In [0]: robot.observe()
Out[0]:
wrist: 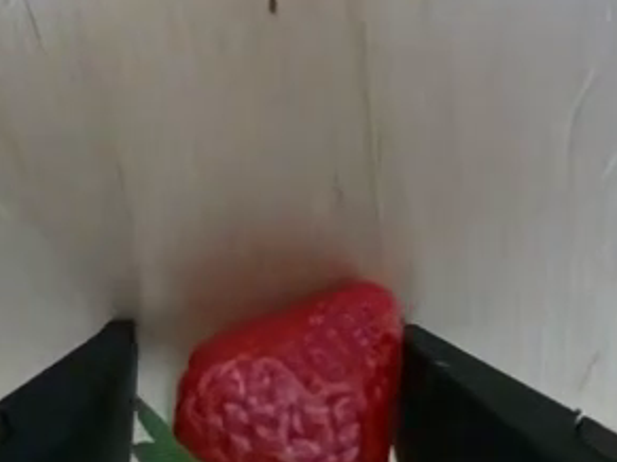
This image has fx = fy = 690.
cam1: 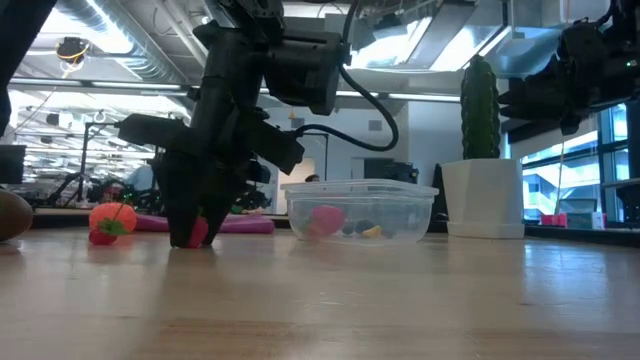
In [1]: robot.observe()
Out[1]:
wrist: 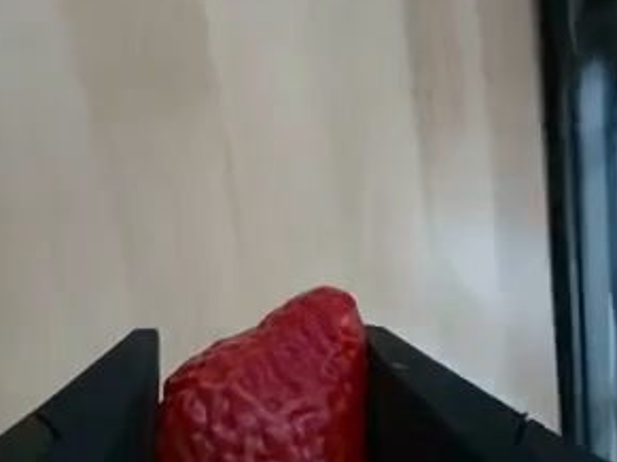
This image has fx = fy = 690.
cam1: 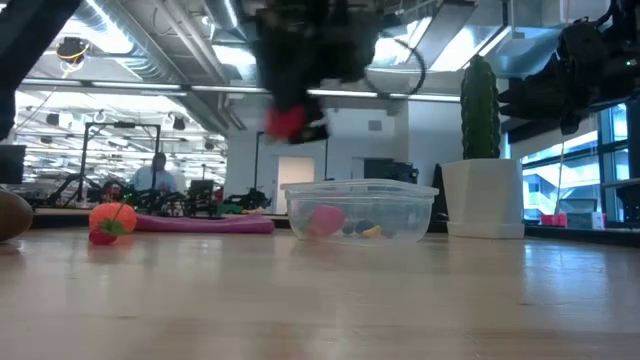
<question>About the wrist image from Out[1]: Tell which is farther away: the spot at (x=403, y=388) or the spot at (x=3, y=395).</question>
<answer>The spot at (x=3, y=395)</answer>
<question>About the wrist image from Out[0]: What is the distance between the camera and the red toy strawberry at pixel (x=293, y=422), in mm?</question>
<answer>94 mm</answer>
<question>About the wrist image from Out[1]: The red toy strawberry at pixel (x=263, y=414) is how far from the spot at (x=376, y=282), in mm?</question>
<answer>174 mm</answer>
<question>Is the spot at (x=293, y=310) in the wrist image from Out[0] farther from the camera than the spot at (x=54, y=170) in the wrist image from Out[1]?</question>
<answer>No</answer>
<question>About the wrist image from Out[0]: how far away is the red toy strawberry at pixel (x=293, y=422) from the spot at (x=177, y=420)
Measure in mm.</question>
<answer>18 mm</answer>
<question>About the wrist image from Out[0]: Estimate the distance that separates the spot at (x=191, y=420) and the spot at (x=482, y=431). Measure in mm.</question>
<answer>39 mm</answer>
